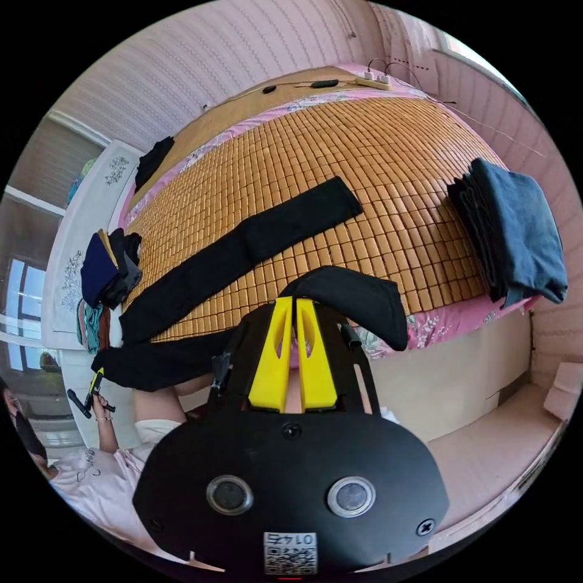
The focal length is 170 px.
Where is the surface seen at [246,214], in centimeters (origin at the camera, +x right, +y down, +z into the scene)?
(-12.8, -22.7, 42.9)

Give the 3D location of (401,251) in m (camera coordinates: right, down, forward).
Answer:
(0.215, -0.091, 0.292)

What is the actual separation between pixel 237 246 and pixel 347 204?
27.7 cm

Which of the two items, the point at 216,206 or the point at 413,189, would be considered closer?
the point at 413,189

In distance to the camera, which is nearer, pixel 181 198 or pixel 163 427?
pixel 163 427

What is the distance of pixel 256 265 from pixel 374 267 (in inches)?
10.09

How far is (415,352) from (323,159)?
900 millimetres

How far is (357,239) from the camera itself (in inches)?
12.67

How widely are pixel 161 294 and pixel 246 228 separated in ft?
1.197

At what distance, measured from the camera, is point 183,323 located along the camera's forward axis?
1.458 ft

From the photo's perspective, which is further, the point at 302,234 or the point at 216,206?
the point at 216,206

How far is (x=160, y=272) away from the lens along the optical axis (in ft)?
1.722

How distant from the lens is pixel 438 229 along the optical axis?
0.874 ft

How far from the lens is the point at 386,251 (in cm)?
30.1

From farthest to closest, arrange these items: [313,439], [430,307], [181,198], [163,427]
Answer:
[181,198]
[163,427]
[430,307]
[313,439]

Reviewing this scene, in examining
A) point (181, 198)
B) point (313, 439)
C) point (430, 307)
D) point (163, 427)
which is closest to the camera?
point (313, 439)

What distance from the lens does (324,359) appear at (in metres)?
0.073

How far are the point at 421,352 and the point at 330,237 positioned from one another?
2.539ft

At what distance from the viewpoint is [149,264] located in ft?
1.879

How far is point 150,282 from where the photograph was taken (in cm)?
54.3

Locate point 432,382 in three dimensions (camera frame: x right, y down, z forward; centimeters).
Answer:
(72.7, 44.2, 64.5)

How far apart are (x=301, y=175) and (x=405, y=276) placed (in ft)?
1.182

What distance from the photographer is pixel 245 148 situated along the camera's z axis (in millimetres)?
493
